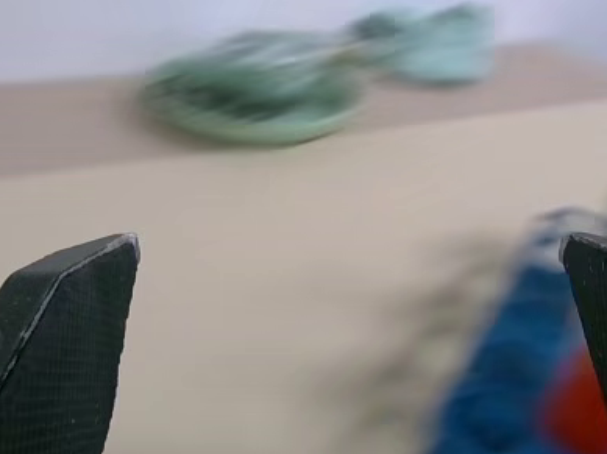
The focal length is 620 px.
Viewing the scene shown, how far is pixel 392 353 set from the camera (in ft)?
1.03

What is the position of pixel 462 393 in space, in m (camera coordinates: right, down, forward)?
(0.061, 0.065, 0.242)

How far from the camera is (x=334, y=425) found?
27.1 centimetres

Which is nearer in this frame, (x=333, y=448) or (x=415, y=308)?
(x=333, y=448)

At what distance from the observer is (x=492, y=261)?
395 mm

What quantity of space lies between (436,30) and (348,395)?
0.55 meters

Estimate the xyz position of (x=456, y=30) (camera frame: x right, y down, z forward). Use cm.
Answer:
(18.1, -23.3, 72.6)

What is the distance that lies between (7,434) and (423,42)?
2.326 feet

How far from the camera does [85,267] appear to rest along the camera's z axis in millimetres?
80

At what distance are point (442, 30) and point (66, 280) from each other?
0.71 m

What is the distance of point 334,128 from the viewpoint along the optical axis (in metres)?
0.54

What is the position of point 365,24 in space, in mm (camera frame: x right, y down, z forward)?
(73, -239, 721)

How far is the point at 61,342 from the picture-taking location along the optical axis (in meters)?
0.07

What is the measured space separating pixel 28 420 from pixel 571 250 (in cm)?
8.4

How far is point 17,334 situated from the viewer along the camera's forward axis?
0.216 feet

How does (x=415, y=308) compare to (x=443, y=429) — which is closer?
(x=443, y=429)

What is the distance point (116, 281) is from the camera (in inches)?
3.61

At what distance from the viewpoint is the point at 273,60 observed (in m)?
0.54

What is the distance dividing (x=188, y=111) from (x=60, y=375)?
1.551 feet

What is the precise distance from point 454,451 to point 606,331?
144 millimetres
